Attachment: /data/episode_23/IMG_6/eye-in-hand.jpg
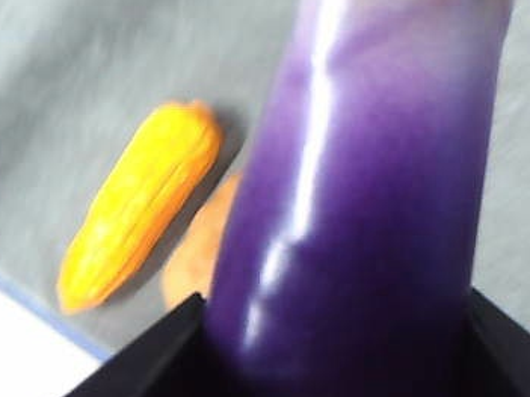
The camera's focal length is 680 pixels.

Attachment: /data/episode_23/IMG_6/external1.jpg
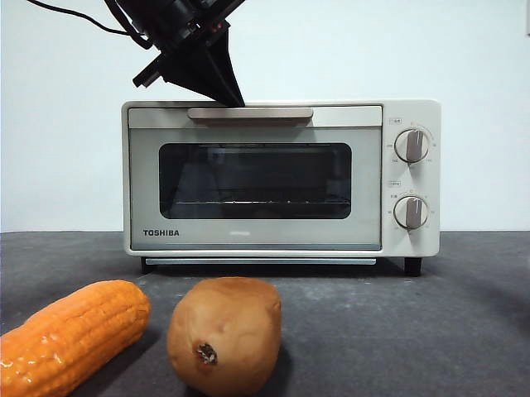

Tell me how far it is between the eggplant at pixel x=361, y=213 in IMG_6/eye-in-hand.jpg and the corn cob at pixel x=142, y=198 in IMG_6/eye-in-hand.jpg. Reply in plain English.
It's about 31.7 centimetres.
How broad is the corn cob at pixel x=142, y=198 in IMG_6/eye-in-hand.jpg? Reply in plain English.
Somewhere near 4.4 centimetres.
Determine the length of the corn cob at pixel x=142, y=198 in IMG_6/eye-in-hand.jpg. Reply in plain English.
14.3 centimetres end to end.
